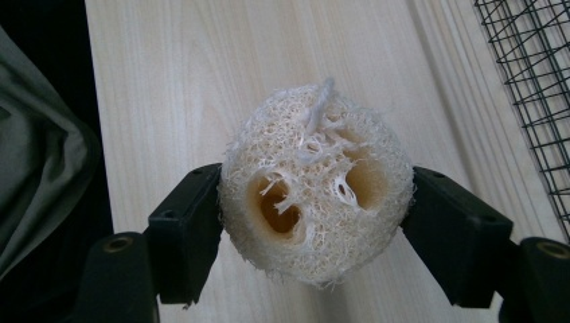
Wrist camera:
The loofah sponge is approximately 51 mm in width.
